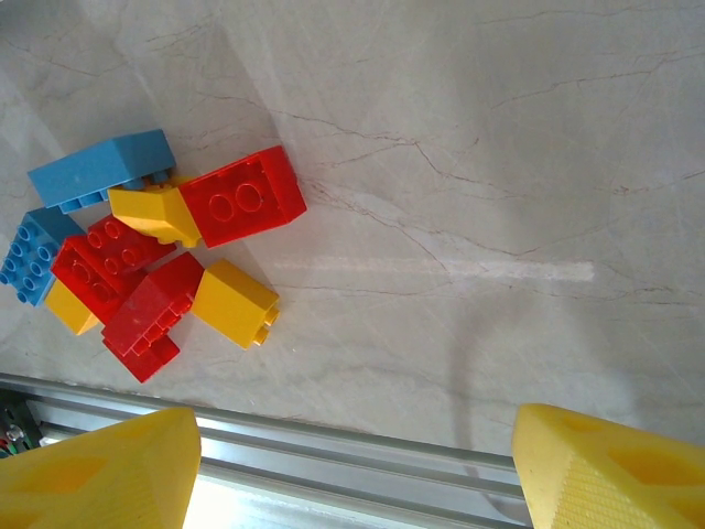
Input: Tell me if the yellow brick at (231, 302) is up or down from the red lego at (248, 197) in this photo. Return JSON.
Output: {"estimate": "down"}
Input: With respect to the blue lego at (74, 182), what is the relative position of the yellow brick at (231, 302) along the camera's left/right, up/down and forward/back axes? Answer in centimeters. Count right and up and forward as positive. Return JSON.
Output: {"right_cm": 7.0, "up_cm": -5.9, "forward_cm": 1.9}
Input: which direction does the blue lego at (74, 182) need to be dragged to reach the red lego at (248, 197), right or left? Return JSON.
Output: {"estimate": "right"}
